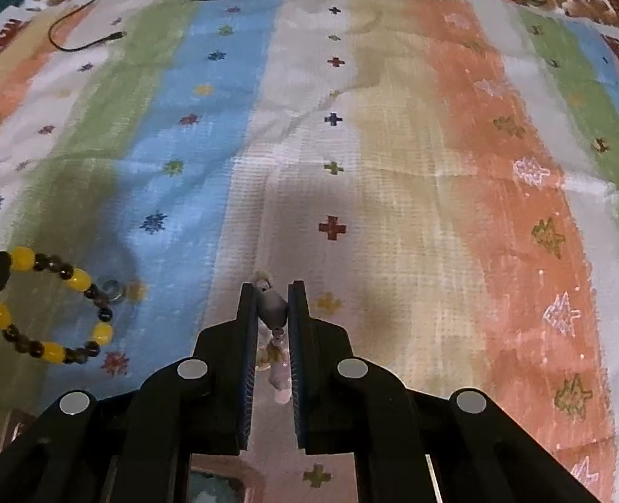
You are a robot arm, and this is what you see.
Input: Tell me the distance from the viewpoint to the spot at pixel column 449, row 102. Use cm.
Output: About 35.1cm.
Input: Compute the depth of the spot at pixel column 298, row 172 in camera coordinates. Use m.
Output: The camera is 0.303m from the spot at pixel column 298, row 172.
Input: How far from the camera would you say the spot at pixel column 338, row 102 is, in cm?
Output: Approximately 34.3cm.
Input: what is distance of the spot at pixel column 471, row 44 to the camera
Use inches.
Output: That's 16.3in.
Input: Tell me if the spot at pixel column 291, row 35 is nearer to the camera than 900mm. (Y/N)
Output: Y
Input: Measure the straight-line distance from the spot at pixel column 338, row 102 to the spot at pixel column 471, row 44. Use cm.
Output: ~23.9cm
